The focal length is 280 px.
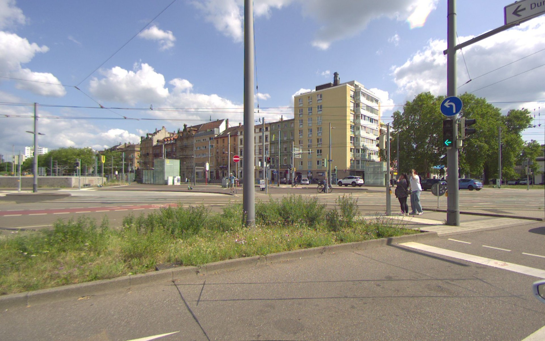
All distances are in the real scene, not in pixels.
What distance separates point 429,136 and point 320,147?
24289 mm

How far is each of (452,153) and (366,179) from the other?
25329 millimetres

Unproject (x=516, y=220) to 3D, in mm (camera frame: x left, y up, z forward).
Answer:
(-7868, -1500, 9081)

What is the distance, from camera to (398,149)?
60.9m

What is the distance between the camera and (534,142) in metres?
62.3

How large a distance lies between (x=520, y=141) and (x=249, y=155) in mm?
80766

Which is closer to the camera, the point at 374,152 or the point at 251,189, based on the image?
the point at 251,189

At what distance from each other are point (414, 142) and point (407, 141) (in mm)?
2034

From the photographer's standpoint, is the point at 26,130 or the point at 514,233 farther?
the point at 26,130

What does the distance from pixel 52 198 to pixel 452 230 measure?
20603mm

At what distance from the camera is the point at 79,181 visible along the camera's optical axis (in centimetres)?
3698

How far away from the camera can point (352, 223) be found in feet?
25.0

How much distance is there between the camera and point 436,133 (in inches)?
2311

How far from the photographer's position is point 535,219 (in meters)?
9.63

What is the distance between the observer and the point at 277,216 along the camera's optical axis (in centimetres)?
742

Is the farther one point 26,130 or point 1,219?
point 26,130

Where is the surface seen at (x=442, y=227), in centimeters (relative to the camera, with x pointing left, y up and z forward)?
(-467, -148, 777)

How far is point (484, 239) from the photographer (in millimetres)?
6503

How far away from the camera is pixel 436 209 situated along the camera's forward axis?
12523 millimetres

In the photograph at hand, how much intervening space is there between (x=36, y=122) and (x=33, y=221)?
20106mm

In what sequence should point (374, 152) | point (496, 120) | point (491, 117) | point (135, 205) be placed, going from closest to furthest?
point (135, 205), point (496, 120), point (491, 117), point (374, 152)

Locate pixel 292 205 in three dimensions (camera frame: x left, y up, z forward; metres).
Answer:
(-0.51, -0.92, 8.08)

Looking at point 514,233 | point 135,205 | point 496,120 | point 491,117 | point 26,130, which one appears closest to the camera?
point 514,233
